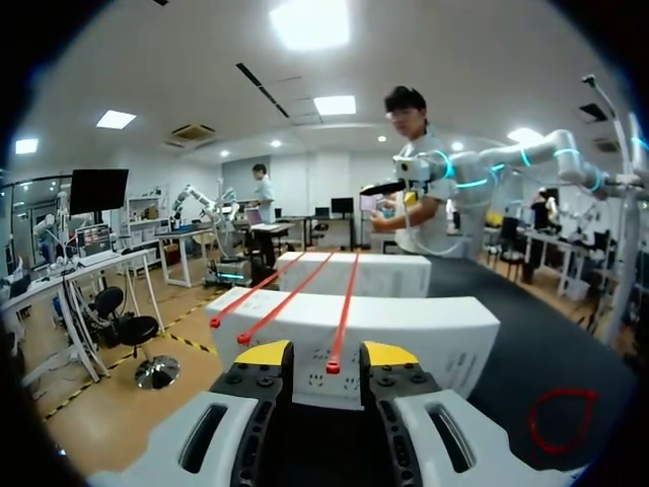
Query: What's the depth of the surface at (x=495, y=246) in this frame, in cm? Leave out the unit.
Result: 364
Query: What distance separates the surface at (x=332, y=99) from the camera, in cm? Leave out the unit.
Result: 258
Query: Which is nearer to us in this shot, the surface at (x=241, y=268) or the surface at (x=494, y=372)?
Result: surface at (x=494, y=372)
Query: Taking the surface at (x=184, y=267) as the closer one, how much farther is the surface at (x=321, y=112), in cm? Leave out the unit.
Result: 53
Query: Need depth of the surface at (x=298, y=186) from the camera. I need it in cm. Leave out the unit.
Result: 545
Query: Could you work out the distance between the surface at (x=321, y=112) and the surface at (x=298, y=186), in cm? Leave out the unit.
Result: 263
